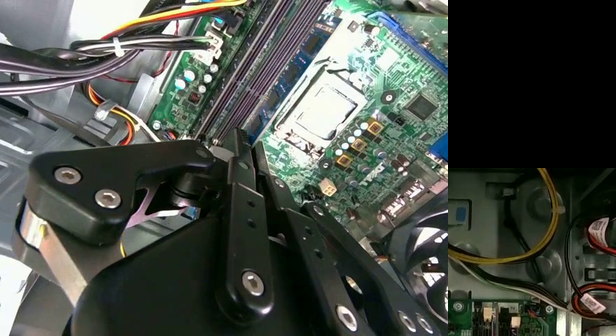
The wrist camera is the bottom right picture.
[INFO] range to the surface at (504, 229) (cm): 25
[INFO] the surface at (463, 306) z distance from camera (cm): 23
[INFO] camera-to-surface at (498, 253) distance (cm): 25
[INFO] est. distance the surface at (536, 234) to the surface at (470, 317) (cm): 9
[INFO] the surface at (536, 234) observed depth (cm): 26
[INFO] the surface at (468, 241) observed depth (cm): 25
